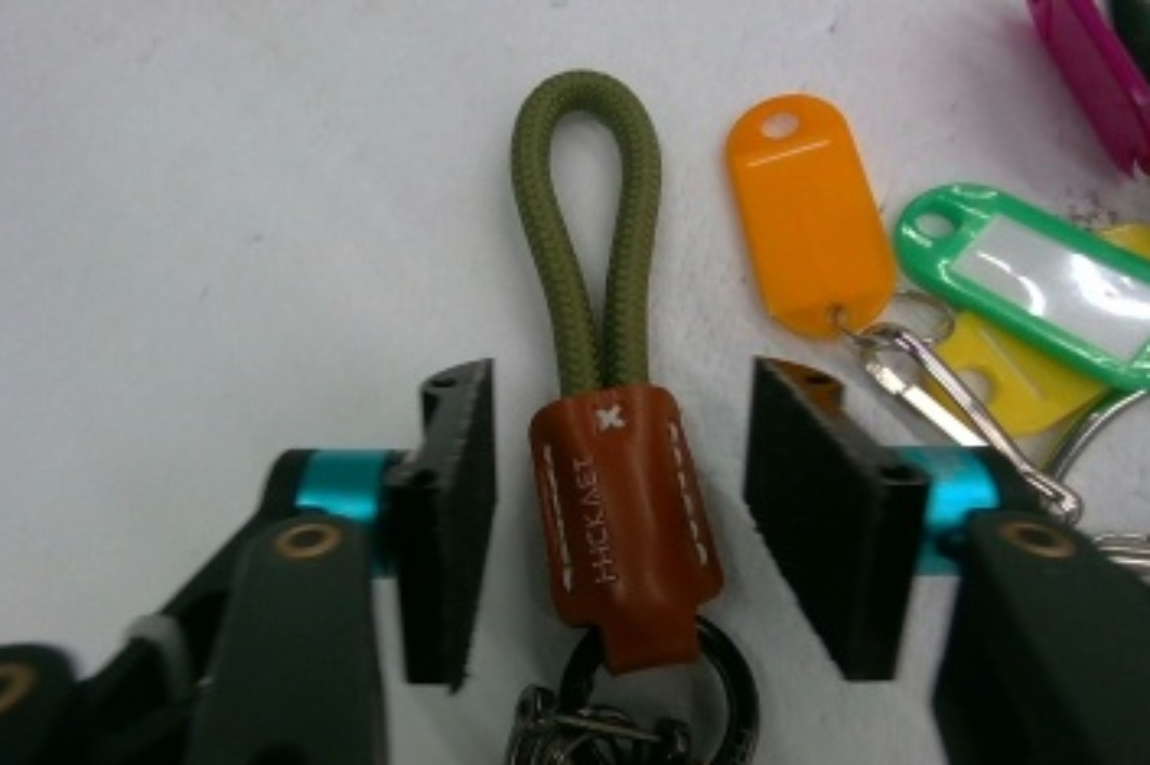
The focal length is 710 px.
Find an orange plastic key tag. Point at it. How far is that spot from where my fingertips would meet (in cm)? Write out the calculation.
Where the fingertips would meet: pixel (606, 443), depth ≈ 11.2 cm
Orange plastic key tag: pixel (809, 213), depth ≈ 12.0 cm
Ahead = object depth − fingertip depth = 12.0 − 11.2 = 0.8 cm
Right of the fingertips ≈ 3.5 cm
Down from the fingertips ≈ -3.9 cm
Straight-line distance = √(ahead² + right² + down²) = √(0.8² + 3.5² + (-3.9)²) = 5.3 cm
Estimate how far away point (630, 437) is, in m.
0.103
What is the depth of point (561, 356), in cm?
11.4
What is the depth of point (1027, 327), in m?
0.108
